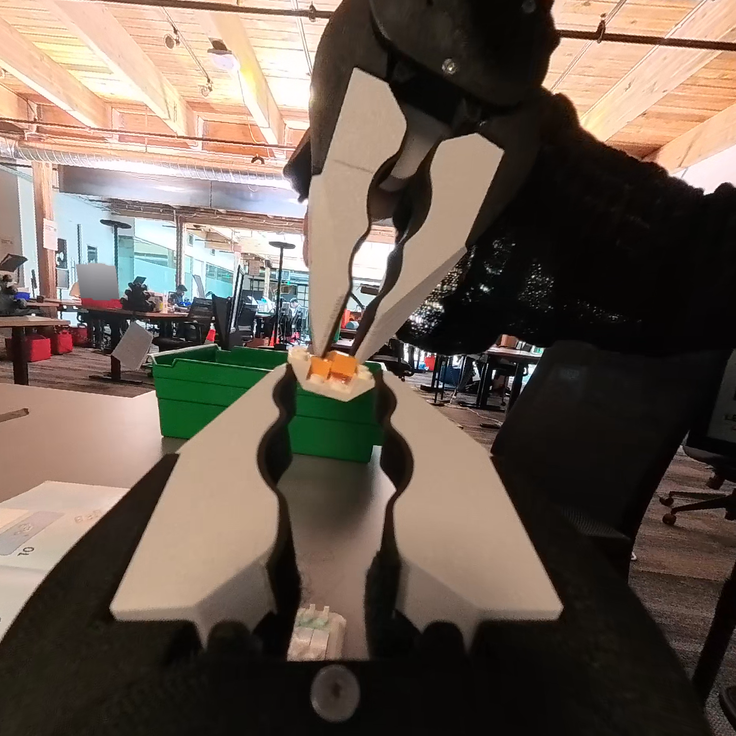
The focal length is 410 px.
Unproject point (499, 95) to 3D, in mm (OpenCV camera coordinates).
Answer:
(48, -100, 171)

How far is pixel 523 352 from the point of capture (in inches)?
179.86

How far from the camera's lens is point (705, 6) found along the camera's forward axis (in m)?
3.435

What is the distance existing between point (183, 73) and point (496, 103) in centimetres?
620.5

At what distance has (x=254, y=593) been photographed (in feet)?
0.205

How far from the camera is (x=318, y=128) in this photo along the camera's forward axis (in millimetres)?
154

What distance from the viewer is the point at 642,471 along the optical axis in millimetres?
698

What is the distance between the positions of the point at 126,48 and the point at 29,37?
4.030 ft

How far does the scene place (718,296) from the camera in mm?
299

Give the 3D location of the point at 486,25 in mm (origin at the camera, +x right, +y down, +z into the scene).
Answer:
(42, -124, 171)

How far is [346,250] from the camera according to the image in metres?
0.154

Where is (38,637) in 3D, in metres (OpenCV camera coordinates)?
(-0.048, 0.039, 0.051)

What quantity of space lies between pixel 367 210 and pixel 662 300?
0.250 meters

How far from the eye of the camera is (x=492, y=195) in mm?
172

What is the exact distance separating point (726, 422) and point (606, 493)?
22.7cm

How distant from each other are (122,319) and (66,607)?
5.200 meters

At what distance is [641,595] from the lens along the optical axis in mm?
1683

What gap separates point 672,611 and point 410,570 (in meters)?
2.152
